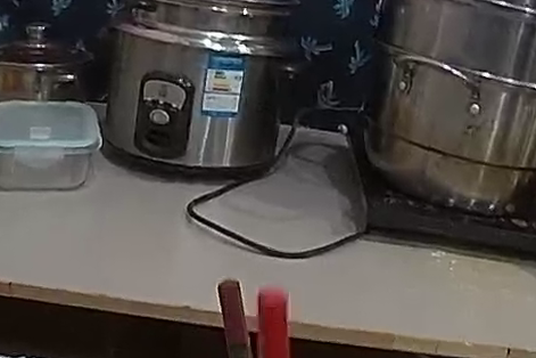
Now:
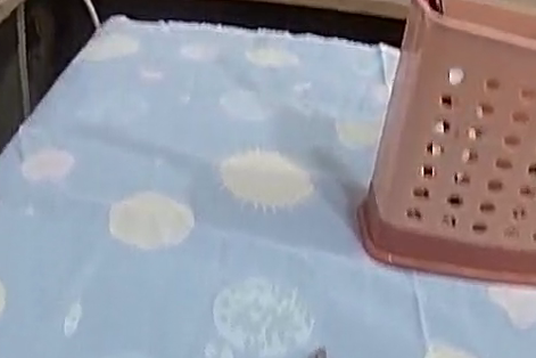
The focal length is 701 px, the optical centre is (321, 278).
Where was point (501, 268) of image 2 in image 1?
out of view
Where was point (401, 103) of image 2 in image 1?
out of view
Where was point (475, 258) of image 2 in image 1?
out of view
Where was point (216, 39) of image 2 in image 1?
out of view
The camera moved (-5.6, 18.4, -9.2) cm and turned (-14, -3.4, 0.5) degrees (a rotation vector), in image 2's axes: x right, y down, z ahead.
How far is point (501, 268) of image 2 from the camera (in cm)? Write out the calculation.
In image 1: out of view, so can't triangulate
Depth ≈ 40.4 cm
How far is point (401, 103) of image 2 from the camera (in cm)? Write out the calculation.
In image 1: out of view, so can't triangulate
Depth ≈ 36.1 cm
